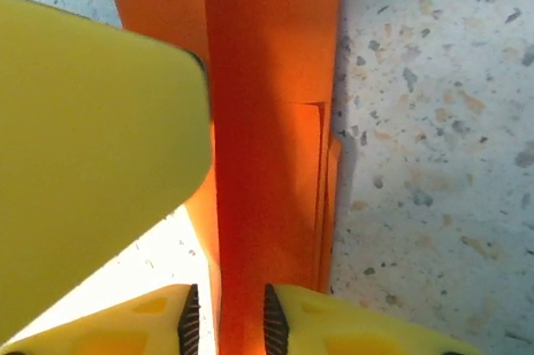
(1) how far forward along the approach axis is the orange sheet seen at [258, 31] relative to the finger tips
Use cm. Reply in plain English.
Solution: 3 centimetres forward.
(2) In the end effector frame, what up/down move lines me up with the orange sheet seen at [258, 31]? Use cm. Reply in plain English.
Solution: 5 centimetres up.
